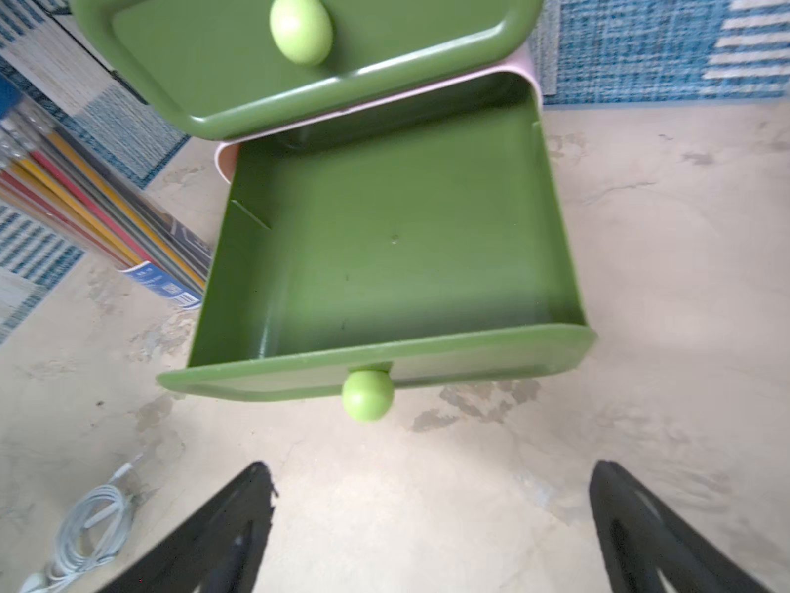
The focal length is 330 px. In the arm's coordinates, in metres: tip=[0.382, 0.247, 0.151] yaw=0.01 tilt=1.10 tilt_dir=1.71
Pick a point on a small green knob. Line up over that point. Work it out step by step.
Small green knob: at (368, 386)
Where the gripper would land: (490, 520)
Error right in the picture ≈ -0.039 m
Error up in the picture ≈ 0.042 m
Picture right, in the arm's axes = (cos(yaw), sin(yaw)) = (cos(0.01), sin(0.01)) = (1.000, 0.010)
Picture up, in the arm's axes = (-sin(yaw), cos(yaw)) = (-0.010, 1.000)
Move = error right · picture right + error up · picture up = -0.039 · (1.000, 0.010) + 0.042 · (-0.010, 1.000) = (-0.039, 0.042) m
Target = tip + move = (0.382, 0.247) + (-0.039, 0.042) = (0.343, 0.289) m
Length of the move = √((-0.039)² + 0.042²) = 0.057 m
Lined up to begin with (within 0.02 m)? 0.057 ≥ 0.02, so no
